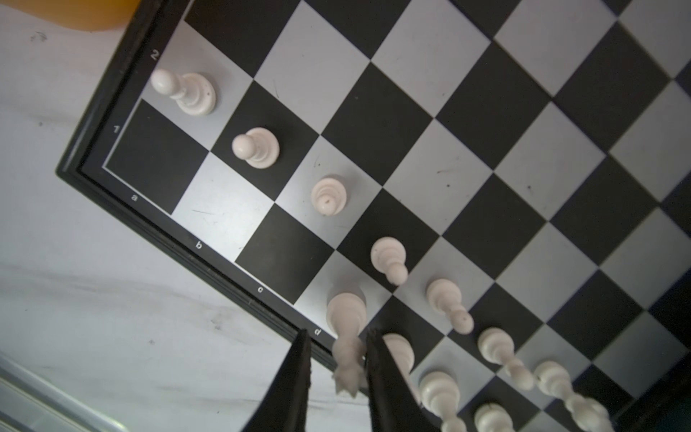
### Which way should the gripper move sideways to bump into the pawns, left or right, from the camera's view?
Right

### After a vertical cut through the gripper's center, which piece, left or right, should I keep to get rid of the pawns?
Left

